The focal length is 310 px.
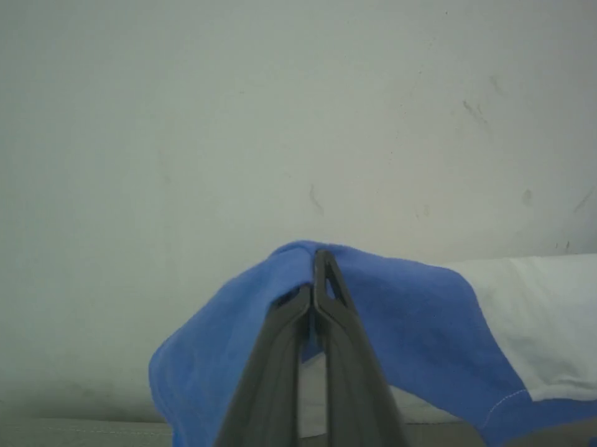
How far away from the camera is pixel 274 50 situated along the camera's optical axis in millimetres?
218

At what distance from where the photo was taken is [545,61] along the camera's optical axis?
0.211m

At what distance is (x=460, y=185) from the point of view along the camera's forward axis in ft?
0.860

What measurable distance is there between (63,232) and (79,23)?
0.609 ft

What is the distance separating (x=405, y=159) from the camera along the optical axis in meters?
0.253

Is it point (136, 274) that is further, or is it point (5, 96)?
point (136, 274)

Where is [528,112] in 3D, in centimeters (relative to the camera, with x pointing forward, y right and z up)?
(22.9, 18.8, 9.1)

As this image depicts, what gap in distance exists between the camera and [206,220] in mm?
290

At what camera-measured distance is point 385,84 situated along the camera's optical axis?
0.225 meters

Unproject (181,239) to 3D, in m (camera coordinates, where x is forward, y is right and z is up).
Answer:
(0.302, -0.111, -0.016)

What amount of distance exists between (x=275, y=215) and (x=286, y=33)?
0.147 m

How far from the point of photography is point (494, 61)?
213 mm

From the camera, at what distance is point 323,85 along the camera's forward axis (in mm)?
228

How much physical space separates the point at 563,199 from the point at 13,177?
497 millimetres

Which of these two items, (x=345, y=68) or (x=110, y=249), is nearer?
(x=345, y=68)

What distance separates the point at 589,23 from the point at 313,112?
217 millimetres
